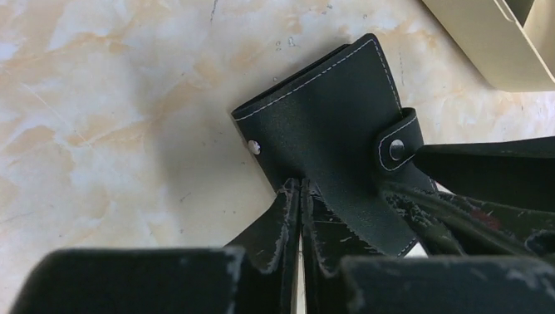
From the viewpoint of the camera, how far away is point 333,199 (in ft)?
0.53

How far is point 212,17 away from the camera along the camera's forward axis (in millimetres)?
144

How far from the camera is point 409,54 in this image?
19.4 cm

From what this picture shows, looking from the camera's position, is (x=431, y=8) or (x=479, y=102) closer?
(x=431, y=8)

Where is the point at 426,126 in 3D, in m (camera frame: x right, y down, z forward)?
(0.088, -0.018, 0.206)

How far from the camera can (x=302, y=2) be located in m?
0.16

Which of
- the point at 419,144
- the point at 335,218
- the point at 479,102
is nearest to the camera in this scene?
the point at 335,218

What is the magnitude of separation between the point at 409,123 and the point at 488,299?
0.484 ft

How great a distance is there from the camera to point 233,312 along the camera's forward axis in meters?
0.03

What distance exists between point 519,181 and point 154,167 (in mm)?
139

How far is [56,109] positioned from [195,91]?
0.05 m

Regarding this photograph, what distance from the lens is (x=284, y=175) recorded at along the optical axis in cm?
15.5

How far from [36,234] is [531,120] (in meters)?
0.31

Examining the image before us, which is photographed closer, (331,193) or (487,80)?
(331,193)

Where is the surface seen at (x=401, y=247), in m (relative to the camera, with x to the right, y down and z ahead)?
(0.063, 0.046, 0.181)

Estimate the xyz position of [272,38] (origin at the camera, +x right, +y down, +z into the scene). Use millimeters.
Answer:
(-2, -52, 157)

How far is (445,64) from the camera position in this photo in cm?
20.8

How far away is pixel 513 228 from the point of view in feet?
0.32

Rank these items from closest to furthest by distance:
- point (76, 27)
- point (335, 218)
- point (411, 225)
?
point (335, 218)
point (76, 27)
point (411, 225)

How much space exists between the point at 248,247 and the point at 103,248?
0.265 ft

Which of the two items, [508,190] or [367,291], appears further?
[508,190]

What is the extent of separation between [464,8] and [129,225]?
0.19 metres

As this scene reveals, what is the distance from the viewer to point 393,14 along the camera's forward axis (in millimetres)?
187
